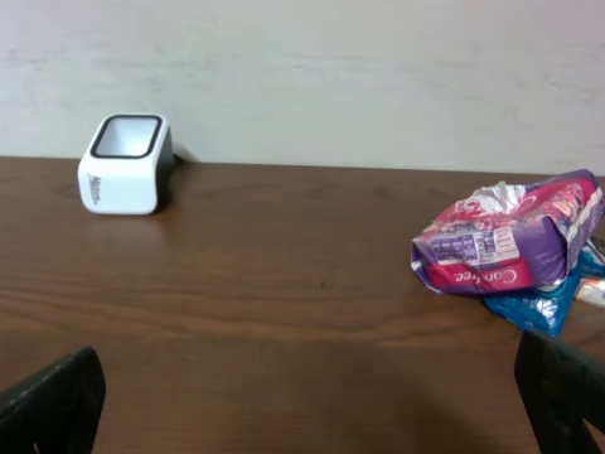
The camera sees the point at (482, 39) at a depth of 52 cm.
As the crow flies, the point at (78, 66) to the point at (386, 341) is 53 cm.
For the point at (296, 395) versus the point at (8, 154), the deeper object is the point at (8, 154).
The distance from the camera to the point at (386, 341) is 32 cm.
The point at (8, 154) lies at a distance from the point at (482, 39) of about 70 cm.
From the viewpoint of this photo, the point at (78, 66) is 55 cm away.
